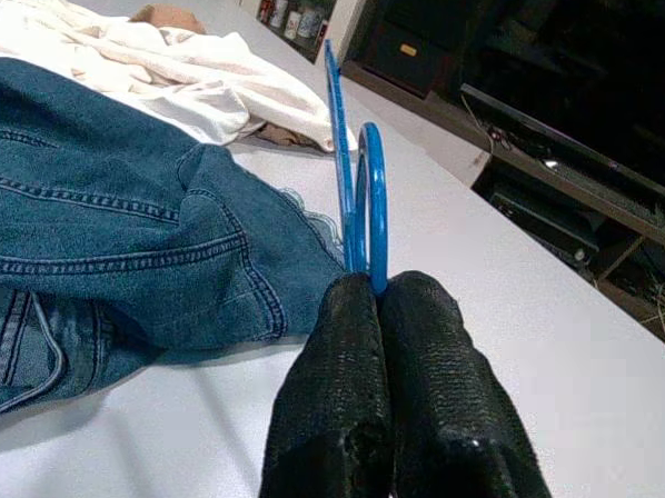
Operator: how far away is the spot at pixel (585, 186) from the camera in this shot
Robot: It's 136.3cm away.
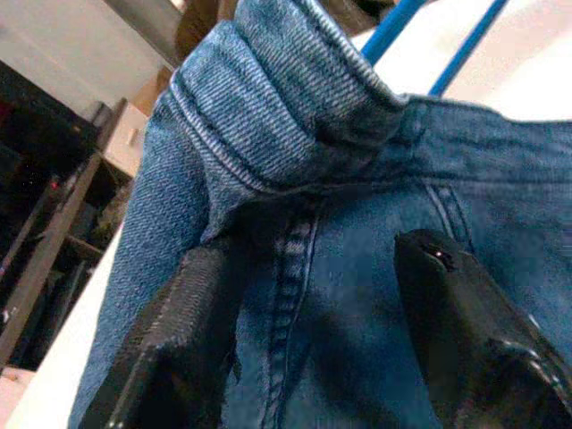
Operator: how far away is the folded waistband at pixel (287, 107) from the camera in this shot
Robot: It's 7.7cm away.
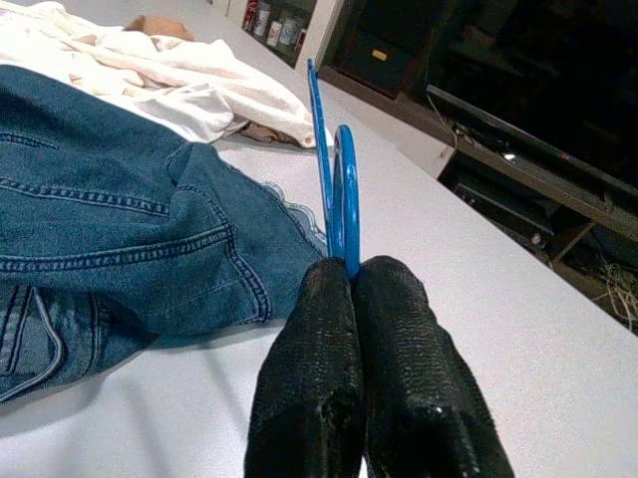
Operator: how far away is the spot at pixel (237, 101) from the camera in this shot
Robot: It's 49.2cm away.
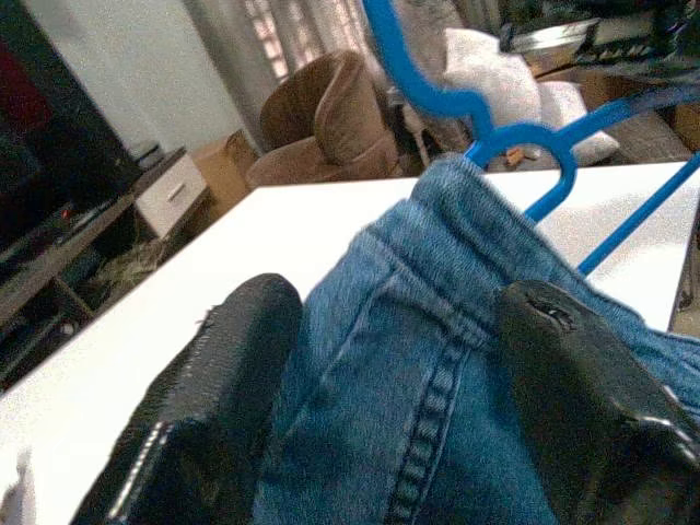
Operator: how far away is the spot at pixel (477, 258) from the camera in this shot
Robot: It's 11.2cm away.
